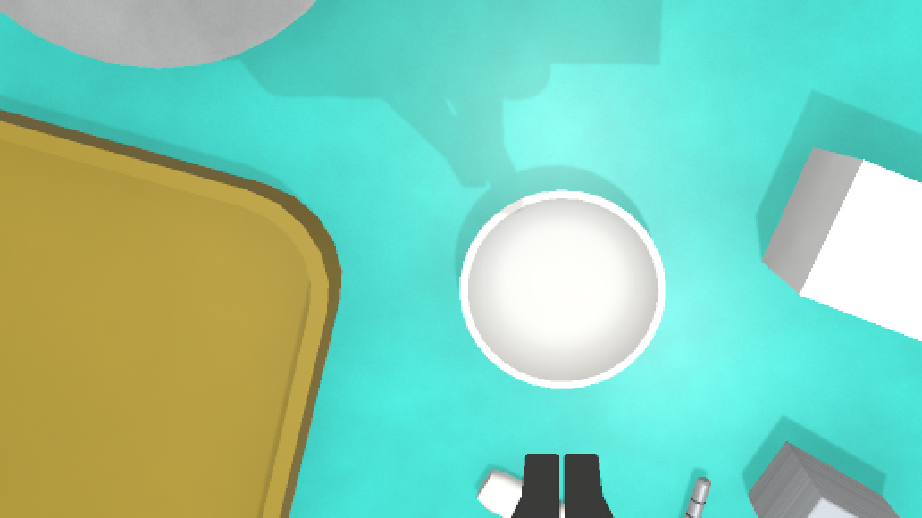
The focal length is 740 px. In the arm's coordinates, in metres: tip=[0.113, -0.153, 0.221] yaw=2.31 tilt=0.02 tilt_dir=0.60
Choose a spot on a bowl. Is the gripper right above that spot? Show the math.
Bowl: at (561, 290)
Spot straight below the gripper: (560, 308)
Gap right in the image ≈ 0.000 m
Gap up in the image ≈ 0.008 m
Image right, in the arm's axes = (cos(yaw), sin(yaw)) = (cos(2.31), sin(2.31)) = (-0.674, 0.739)
Image up, in the arm's axes = (-sin(yaw), cos(yaw)) = (-0.739, -0.674)
Move = gap right × image right + gap up × image up = 0.000 × (-0.674, 0.739) + 0.008 × (-0.739, -0.674) = (-0.006, -0.005) m
Goal = tip + move = (0.113, -0.153) + (-0.006, -0.005) = (0.107, -0.158) m
Distance to move = √((-0.006)² + (-0.005)²) = 0.008 m
Lined up (within 0.02 m)? 0.008 < 0.02, so yes
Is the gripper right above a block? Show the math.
Block: at (874, 243)
Spot straight below the gripper: (560, 308)
Gap right in the image ≈ 0.104 m
Gap up in the image ≈ 0.037 m
Image right, in the arm's axes = (cos(yaw), sin(yaw)) = (cos(2.31), sin(2.31)) = (-0.674, 0.739)
Image up, in the arm's axes = (-sin(yaw), cos(yaw)) = (-0.739, -0.674)
Move = gap right × image right + gap up × image up = 0.104 × (-0.674, 0.739) + 0.037 × (-0.739, -0.674) = (-0.097, 0.052) m
Goal = tip + move = (0.113, -0.153) + (-0.097, 0.052) = (0.016, -0.101) m
Distance to move = √((-0.097)² + 0.052²) = 0.110 m
Lined up (within 0.02 m)? 0.110 ≥ 0.02, so no
